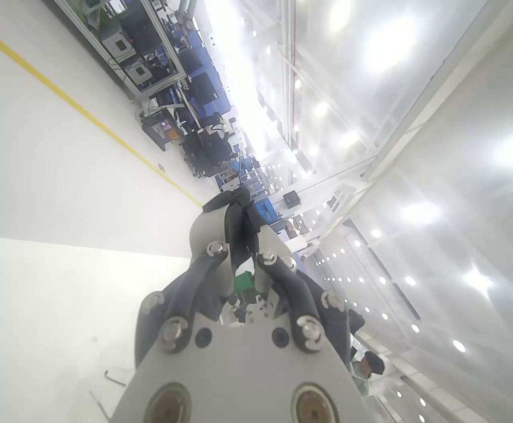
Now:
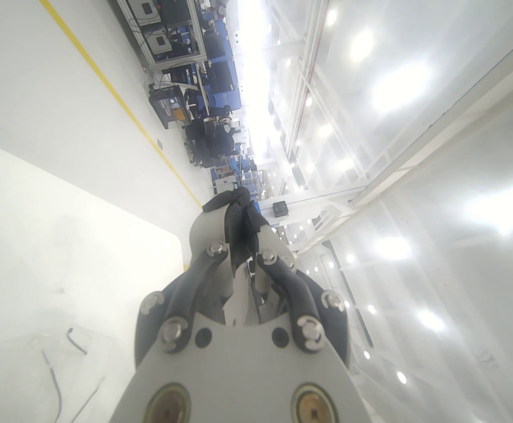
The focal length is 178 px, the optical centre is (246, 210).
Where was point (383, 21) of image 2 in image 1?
out of view
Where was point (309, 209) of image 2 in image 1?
[321, 193]
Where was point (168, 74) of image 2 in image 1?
[154, 99]
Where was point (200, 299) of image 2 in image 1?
on the gripper
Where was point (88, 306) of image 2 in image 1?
[119, 346]
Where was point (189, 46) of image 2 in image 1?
[167, 67]
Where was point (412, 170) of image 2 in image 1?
[423, 128]
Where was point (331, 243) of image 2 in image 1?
[352, 221]
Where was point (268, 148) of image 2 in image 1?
[267, 140]
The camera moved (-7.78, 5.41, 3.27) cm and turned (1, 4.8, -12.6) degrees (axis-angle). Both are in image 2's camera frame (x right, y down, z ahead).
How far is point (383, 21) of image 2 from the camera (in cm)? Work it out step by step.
In image 1: out of view, so can't triangulate
Estimated depth ≈ 336.0 cm
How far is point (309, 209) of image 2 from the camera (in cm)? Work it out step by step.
In image 1: (321, 193)
Lens distortion: small
With the camera's turn undone = (321, 193) rotated by (-1, -4.8, 12.6) degrees = (306, 211)
Parallax in x = 306 - 309 = -3 px, too small to triangulate
Estimated depth ≈ 599.3 cm
